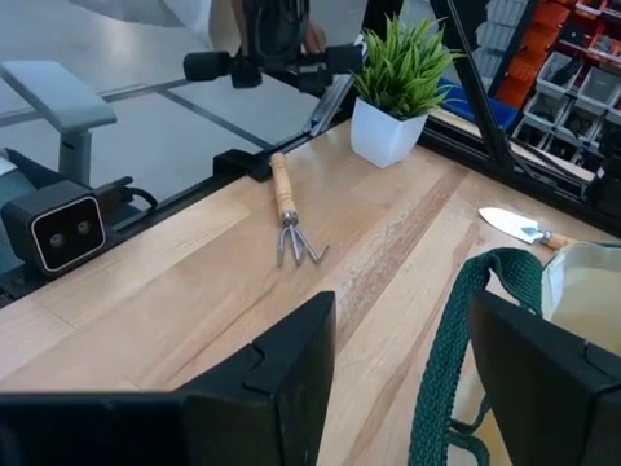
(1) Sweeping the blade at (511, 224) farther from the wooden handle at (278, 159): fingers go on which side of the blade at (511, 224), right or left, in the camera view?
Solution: left
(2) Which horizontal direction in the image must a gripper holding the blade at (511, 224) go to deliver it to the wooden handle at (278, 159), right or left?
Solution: left
